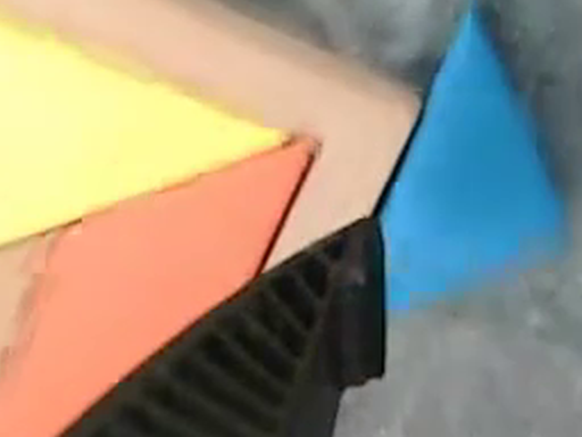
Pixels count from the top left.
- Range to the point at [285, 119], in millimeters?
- About 132mm
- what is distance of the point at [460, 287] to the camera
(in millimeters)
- About 152mm
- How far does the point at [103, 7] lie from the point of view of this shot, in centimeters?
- About 12.9cm
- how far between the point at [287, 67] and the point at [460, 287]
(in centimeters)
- About 4.4cm
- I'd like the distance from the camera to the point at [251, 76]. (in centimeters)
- About 13.0cm
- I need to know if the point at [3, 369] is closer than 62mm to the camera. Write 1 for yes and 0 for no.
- 0
